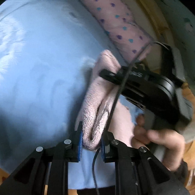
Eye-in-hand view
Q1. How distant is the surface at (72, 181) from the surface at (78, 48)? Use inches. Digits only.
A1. 15.3

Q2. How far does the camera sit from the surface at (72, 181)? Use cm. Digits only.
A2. 14.1

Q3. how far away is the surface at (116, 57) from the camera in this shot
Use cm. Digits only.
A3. 72.5

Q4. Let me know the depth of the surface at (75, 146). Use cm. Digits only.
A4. 7.1

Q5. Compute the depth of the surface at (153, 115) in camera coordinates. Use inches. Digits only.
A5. 5.3

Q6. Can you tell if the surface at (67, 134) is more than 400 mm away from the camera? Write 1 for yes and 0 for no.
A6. 0

